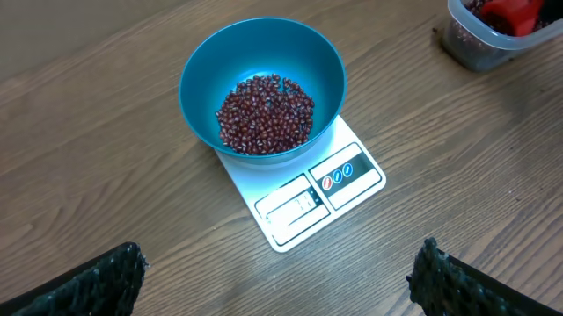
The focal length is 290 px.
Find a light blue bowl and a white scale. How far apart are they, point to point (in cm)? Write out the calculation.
Light blue bowl: at (262, 46), depth ≈ 34.1 cm
White scale: at (300, 192), depth ≈ 32.5 cm
Offset across the image ≈ 17.8 cm
Depth offset = 34.1 − 32.5 = 1.6 cm
Total distance = √(offset across the image² + depth offset²) = √(17.8² + 1.6²) = 17.9 cm
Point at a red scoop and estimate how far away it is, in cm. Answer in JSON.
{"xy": [515, 13], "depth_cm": 33.4}
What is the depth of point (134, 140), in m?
0.39
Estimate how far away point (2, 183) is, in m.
0.38
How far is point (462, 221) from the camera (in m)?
0.32
